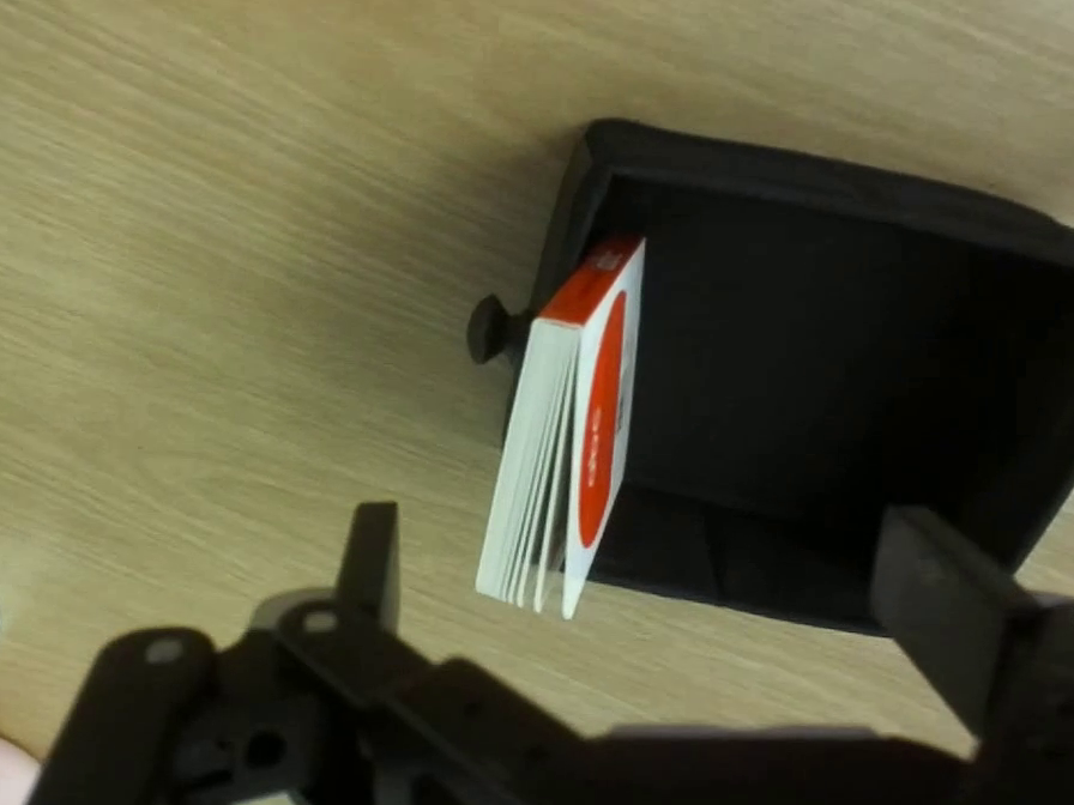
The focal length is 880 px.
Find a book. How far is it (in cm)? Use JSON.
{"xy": [567, 427], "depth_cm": 23.1}
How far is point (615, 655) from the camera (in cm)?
40.5
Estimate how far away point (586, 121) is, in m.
0.29
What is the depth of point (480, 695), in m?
0.09
